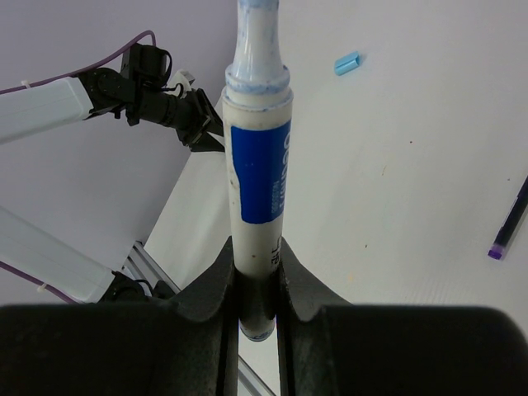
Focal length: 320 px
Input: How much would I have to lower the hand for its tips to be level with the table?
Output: The tips are 9.4 inches up.
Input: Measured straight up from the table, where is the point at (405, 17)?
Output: Its height is 0.0 inches.
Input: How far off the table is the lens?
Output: The camera is at 13.3 inches.
